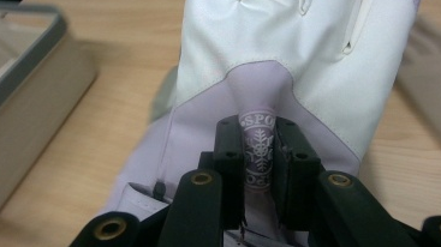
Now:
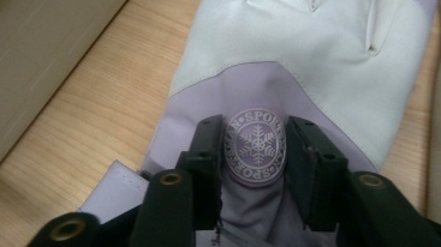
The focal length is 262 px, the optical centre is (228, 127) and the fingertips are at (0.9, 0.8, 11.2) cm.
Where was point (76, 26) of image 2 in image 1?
[56, 107]
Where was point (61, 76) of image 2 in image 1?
[44, 142]
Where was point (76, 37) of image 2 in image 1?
[56, 114]
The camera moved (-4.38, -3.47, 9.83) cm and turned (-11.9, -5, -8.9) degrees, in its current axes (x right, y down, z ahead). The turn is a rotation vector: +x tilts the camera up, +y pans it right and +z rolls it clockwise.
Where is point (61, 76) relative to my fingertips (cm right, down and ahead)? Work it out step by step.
Same point in image 1: (44, 142)
Lens distortion: small, but the shift is too small to rely on once the turn is undone
Depth: about 20.3 cm
Right of the camera: about -13.1 cm
Down from the camera: about -4.1 cm
Offset = (right, down, depth) - fingertips = (-13.1, -4.1, 20.3) - (0.9, 0.8, 11.2) = (-14.0, -4.9, 9.1) cm
Would the fingertips close on that exact spot? no
